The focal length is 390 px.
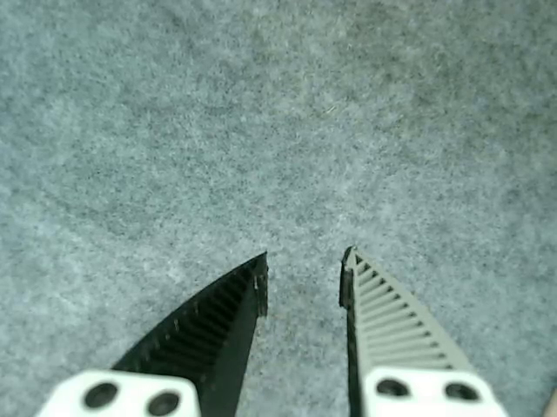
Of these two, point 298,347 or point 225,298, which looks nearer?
point 225,298

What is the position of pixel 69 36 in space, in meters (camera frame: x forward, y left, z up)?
(0.134, 0.070, 0.058)

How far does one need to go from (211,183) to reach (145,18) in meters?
0.06

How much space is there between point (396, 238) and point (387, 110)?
48 millimetres

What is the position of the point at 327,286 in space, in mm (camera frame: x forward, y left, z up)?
(145, -19, -30)

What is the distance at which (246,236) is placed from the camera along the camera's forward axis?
0.466 ft

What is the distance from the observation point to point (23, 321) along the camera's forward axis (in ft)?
0.44

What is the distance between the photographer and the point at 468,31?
0.491 feet

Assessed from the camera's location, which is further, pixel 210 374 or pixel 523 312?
pixel 523 312

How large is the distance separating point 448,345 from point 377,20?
0.12m

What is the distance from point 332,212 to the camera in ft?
0.47

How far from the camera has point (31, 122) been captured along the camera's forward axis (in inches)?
5.24

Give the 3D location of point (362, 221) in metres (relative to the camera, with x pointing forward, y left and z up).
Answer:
(0.146, -0.032, -0.006)

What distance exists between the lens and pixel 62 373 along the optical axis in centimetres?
13.6

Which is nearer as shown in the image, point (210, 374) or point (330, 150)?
point (210, 374)

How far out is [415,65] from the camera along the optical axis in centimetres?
14.6

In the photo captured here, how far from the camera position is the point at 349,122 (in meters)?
0.14

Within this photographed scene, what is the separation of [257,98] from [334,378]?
10.7 cm

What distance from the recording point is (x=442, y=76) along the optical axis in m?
0.15

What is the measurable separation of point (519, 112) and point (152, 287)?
0.15 m

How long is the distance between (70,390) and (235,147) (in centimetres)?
9.2
